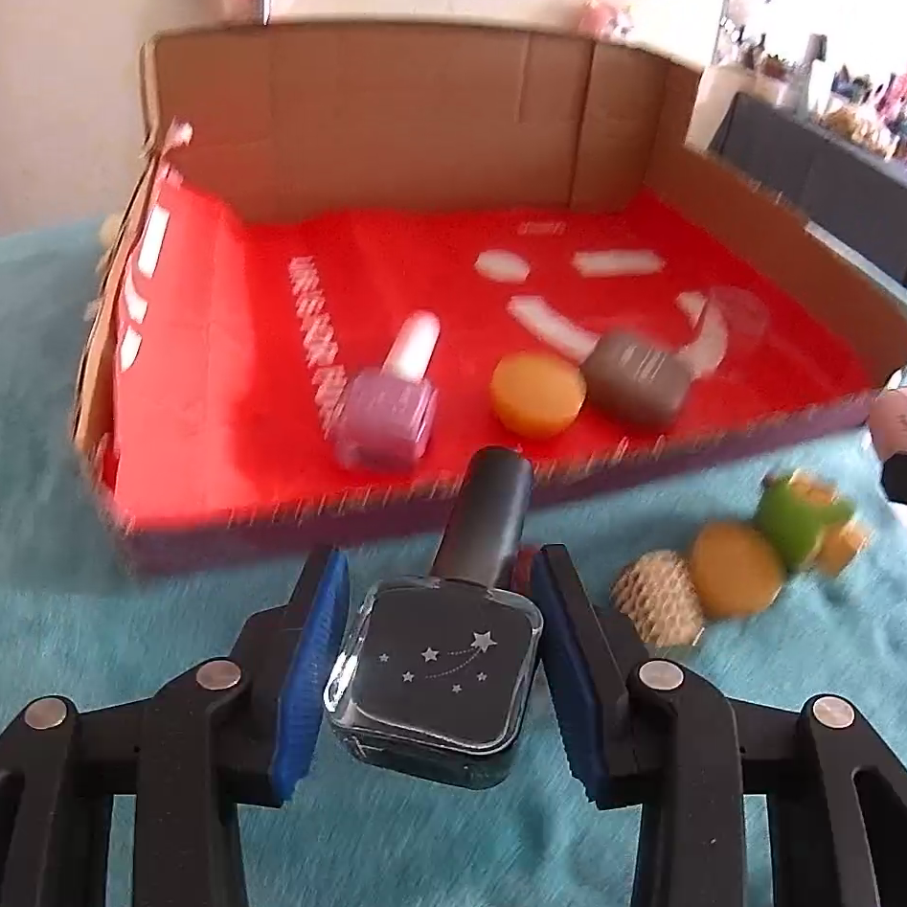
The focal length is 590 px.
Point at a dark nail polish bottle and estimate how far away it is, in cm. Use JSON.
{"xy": [437, 677], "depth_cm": 9.1}
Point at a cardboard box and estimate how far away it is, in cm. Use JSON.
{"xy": [403, 117], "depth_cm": 34.0}
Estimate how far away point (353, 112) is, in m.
0.328
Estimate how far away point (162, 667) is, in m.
0.151
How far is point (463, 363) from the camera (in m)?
0.266
